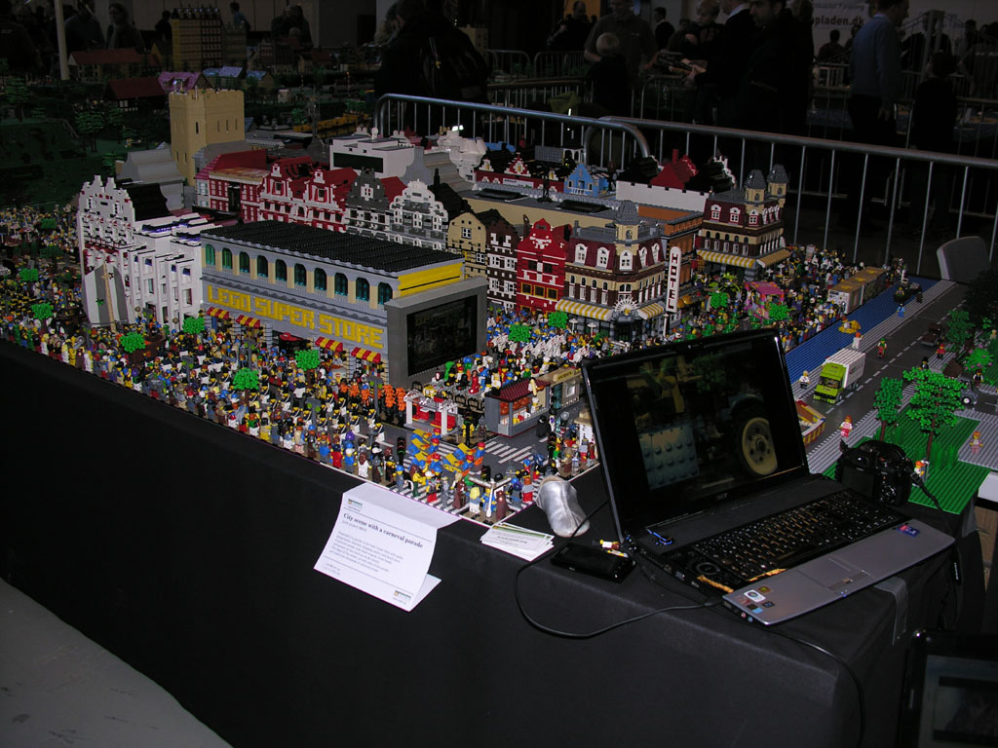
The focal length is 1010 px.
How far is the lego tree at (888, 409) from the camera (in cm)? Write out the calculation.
Endpoints: (887, 378), (885, 439)
Actual size ≈ 12.1 cm
Size in the image = √((887 - 885)² + (439 - 378)²) = 61 px
Distance = focal length · actual size / size in the image = 1010 · 12.1 / 61 = 200.3 cm
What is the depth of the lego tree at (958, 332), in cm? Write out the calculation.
Endpoints: (960, 307), (960, 351)
Actual size ≈ 11.3 cm
Size in the image = 351 - 307 = 44 px
Distance = focal length · actual size / size in the image = 1010 · 11.3 / 44 = 259.4 cm
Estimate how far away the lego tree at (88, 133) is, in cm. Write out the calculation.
Endpoints: (90, 109), (90, 150)
Actual size ≈ 20.6 cm
Size in the image = 150 - 109 = 41 px
Distance = focal length · actual size / size in the image = 1010 · 20.6 / 41 = 507.5 cm
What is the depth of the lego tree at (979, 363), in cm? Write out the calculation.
Endpoints: (984, 348), (984, 381)
Actual size ≈ 7.4 cm
Size in the image = 381 - 348 = 33 px
Distance = focal length · actual size / size in the image = 1010 · 7.4 / 33 = 226.5 cm
